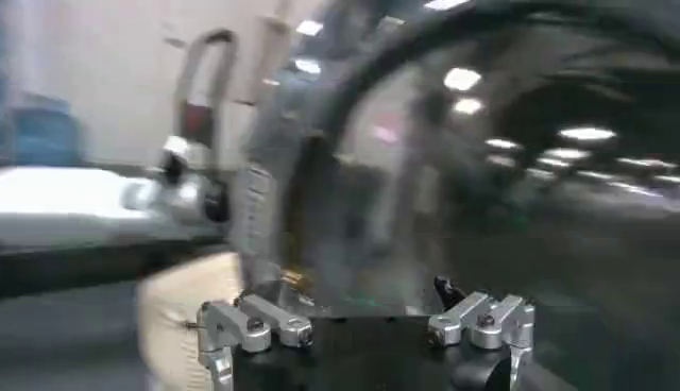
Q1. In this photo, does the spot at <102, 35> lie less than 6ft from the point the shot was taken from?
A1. No.

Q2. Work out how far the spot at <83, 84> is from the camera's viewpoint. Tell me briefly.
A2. Estimated at 8.8ft.

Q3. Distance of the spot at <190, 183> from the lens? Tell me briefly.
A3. Roughly 1.7ft.

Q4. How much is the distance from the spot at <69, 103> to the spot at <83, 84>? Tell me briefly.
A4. Close to 0.6ft.

